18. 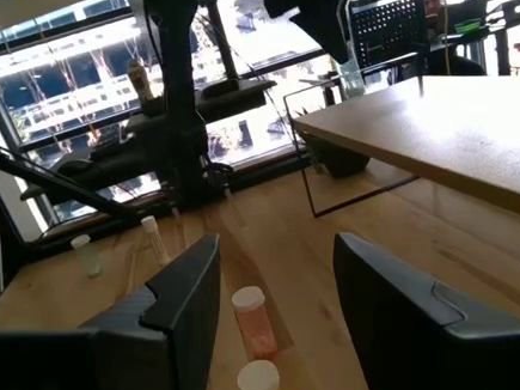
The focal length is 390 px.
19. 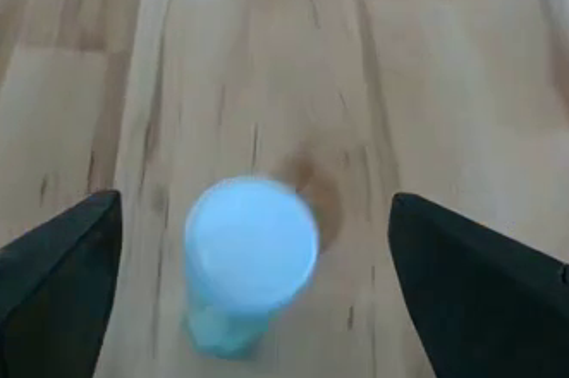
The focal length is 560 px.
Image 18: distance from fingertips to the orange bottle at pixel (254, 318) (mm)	234
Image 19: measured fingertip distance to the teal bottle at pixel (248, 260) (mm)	9
